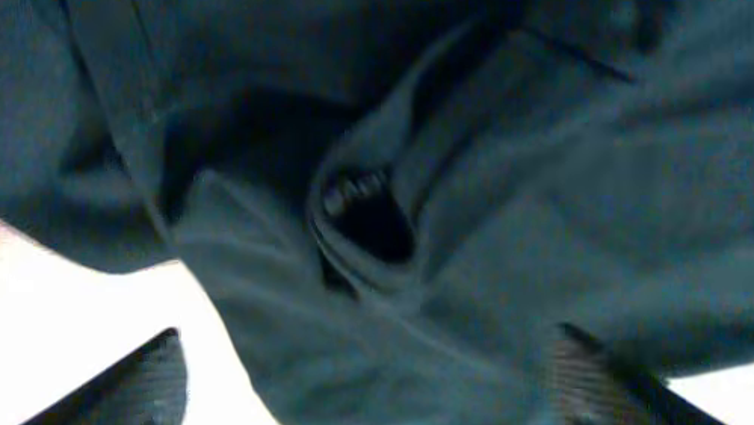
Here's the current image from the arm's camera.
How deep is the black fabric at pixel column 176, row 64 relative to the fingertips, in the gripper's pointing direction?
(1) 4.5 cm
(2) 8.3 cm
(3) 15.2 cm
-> 2
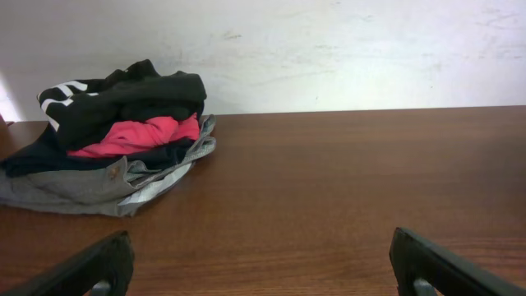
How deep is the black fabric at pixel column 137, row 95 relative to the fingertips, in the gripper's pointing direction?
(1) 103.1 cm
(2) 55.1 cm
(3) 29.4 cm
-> 3
